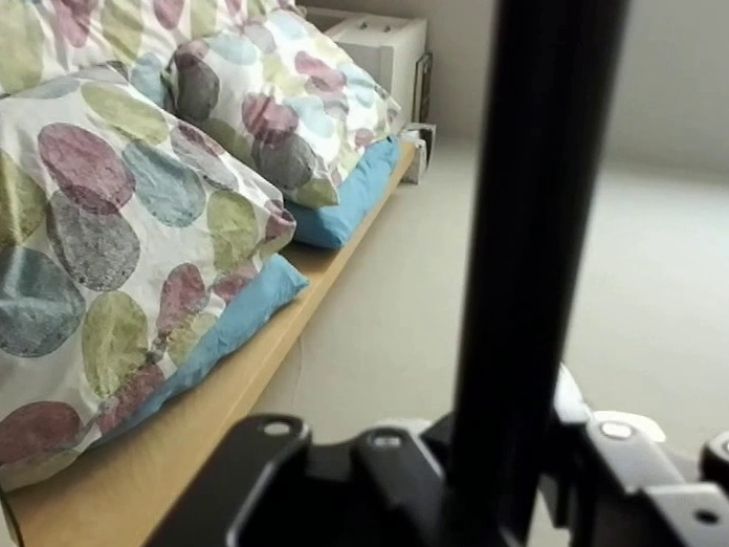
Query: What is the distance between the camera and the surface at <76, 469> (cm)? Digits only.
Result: 105.8
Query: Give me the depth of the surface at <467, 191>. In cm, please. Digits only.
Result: 232.1
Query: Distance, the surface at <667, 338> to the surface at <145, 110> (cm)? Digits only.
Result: 116.1
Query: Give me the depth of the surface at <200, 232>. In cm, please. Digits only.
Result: 114.4
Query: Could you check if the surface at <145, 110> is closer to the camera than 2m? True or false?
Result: True.
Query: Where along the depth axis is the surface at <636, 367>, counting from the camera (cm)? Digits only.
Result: 155.9
